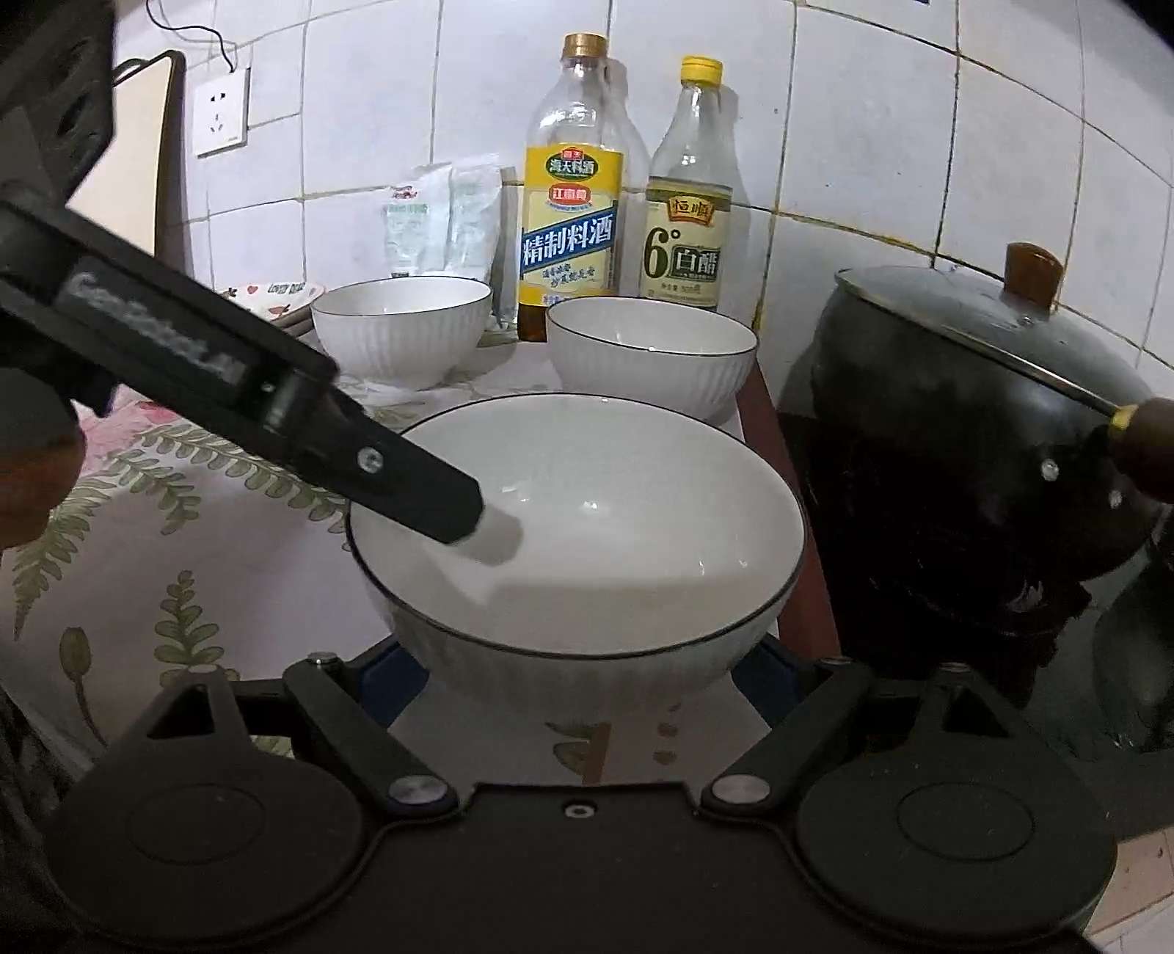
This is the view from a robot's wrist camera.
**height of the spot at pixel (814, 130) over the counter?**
roughly 210 mm

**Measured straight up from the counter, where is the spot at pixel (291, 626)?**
roughly 0 mm

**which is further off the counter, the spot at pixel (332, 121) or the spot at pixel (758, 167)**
the spot at pixel (332, 121)

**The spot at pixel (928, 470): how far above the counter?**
roughly 36 mm

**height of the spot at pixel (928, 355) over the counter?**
roughly 86 mm

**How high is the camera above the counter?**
roughly 133 mm

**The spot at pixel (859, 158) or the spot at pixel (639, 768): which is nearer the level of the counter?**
the spot at pixel (639, 768)

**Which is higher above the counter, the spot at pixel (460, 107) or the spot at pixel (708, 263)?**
the spot at pixel (460, 107)

